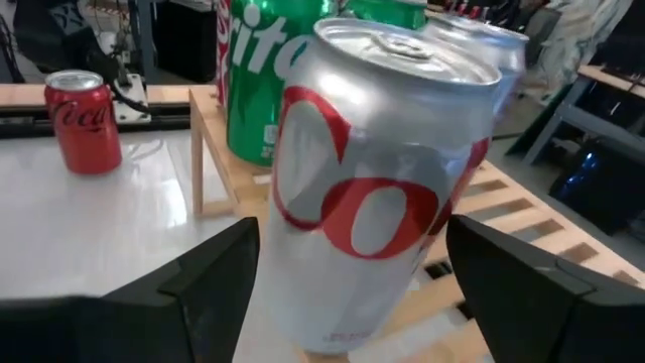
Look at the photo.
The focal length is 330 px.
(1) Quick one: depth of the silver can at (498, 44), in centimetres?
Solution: About 15.8 cm.
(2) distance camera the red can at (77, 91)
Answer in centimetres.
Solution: About 36.6 cm.
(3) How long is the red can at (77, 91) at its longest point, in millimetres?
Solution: 127 mm.
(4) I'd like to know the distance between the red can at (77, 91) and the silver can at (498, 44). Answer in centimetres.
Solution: About 41.7 cm apart.
